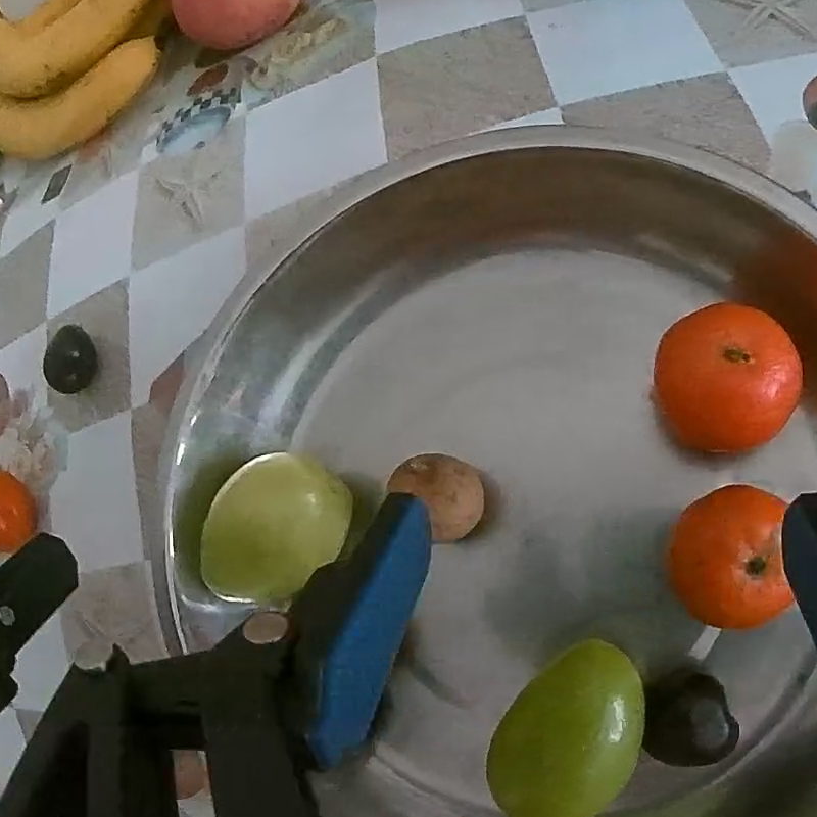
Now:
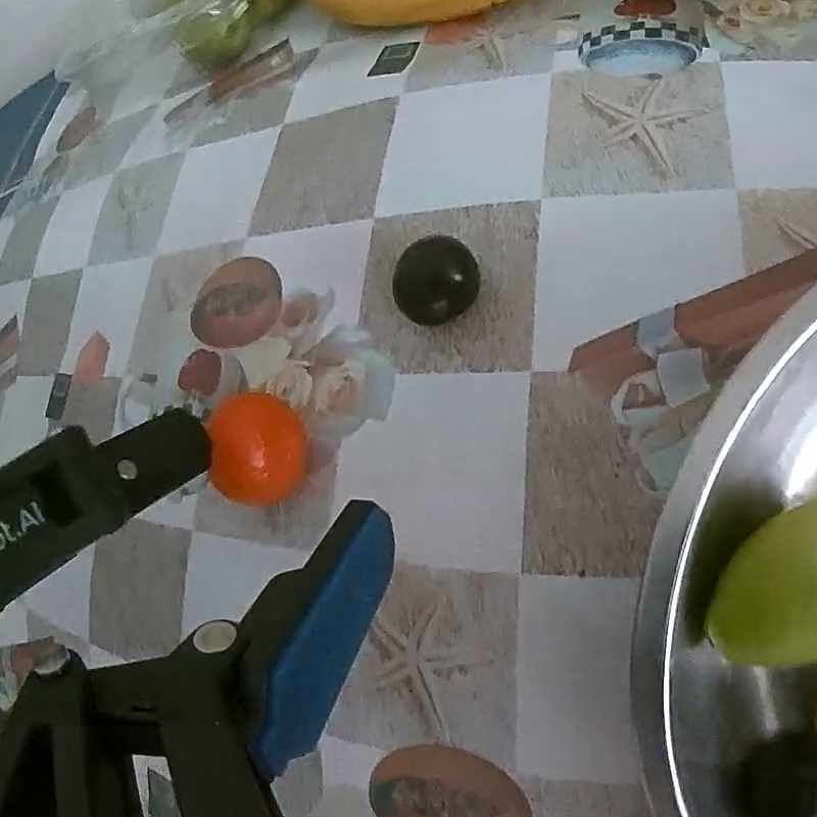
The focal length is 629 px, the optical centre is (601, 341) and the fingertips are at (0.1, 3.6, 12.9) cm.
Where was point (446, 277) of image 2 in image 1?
[71, 356]
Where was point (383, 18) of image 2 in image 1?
[48, 152]
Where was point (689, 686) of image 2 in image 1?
[201, 619]
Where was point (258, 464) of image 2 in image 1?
out of view
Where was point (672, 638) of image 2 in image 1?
[174, 586]
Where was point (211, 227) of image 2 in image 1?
out of view
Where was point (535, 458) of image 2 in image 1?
[139, 473]
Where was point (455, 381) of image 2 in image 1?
[96, 429]
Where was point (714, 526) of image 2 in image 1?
[194, 495]
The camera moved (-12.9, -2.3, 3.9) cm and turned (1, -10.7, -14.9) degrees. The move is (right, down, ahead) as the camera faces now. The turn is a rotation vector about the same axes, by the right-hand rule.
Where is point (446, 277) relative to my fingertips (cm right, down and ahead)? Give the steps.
Match in image 1: (71, 356)
Lens distortion: too large to triangulate
Estimated depth ≈ 18.7 cm
Right of the camera = (x - centre x) · depth / focal length = (446 - 601) · 18.7 / 629 = -4.6 cm
Down from the camera = (y - centre y) · depth / focal length = (277 - 341) · 18.7 / 629 = -1.9 cm
From the fingertips = (right, down, depth) - fingertips = (-4.6, -1.9, 18.7) - (0.1, 3.6, 12.9) = (-4.7, -5.5, 5.8) cm
Between the fingers? no
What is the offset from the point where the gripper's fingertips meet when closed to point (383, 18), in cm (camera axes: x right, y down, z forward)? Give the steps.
Match in image 1: (48, 152)
Lens distortion: too large to triangulate
Estimated depth ≈ 25.9 cm
Right of the camera ≈ -10.4 cm
Down from the camera ≈ -15.4 cm
From the fingertips = (right, down, depth) - fingertips = (-10.4, -15.4, 25.9) - (0.1, 3.6, 12.9) = (-10.5, -19.0, 13.0) cm
Between the fingers? no
